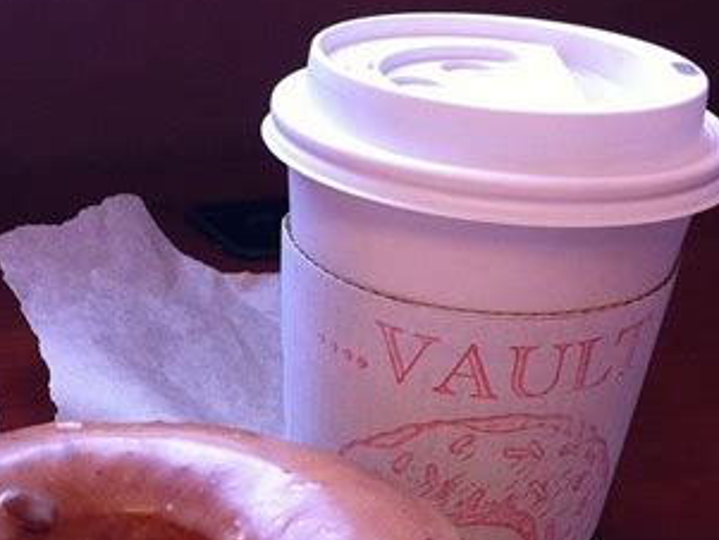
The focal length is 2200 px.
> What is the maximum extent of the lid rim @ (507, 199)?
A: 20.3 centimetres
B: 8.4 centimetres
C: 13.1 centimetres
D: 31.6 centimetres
B
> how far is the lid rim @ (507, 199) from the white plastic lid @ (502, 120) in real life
1.4 centimetres
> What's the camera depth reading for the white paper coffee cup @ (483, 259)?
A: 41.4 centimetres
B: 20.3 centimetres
A
